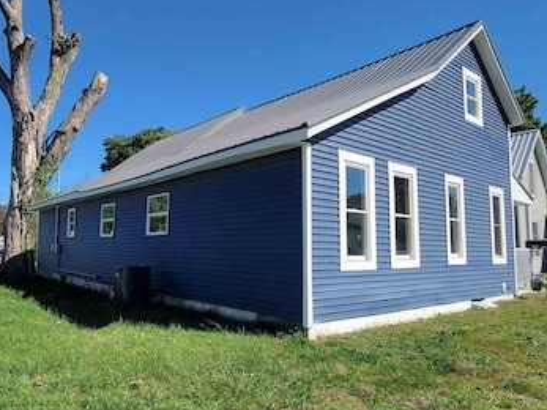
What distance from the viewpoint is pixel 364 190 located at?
26.7 ft

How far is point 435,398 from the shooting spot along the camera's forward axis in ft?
15.1

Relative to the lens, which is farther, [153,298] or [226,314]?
[153,298]

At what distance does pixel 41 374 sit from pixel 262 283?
3772 mm

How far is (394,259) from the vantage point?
8.54 metres

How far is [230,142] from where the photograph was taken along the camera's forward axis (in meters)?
8.64

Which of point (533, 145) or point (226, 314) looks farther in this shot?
point (533, 145)

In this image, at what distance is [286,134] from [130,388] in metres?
4.07

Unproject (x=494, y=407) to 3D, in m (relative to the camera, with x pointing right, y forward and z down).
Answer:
(1.89, 4.49, 1.78)

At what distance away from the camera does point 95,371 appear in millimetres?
4712

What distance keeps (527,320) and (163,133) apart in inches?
1219

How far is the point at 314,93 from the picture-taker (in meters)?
12.0

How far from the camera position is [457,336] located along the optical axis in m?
7.39

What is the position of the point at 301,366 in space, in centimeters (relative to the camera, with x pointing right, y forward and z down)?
(28, 531, 180)

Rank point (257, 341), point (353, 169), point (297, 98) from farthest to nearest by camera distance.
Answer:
point (297, 98) > point (353, 169) > point (257, 341)

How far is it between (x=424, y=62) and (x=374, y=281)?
4.89m

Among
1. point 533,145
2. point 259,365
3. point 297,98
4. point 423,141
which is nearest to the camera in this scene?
point 259,365

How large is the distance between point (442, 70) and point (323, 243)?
522 centimetres

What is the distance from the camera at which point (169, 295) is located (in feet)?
32.4

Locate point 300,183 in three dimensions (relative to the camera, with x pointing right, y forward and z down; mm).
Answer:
(354, 7036, -315)

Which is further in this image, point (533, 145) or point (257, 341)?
point (533, 145)

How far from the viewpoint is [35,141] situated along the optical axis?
54.2ft

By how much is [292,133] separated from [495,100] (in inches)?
315
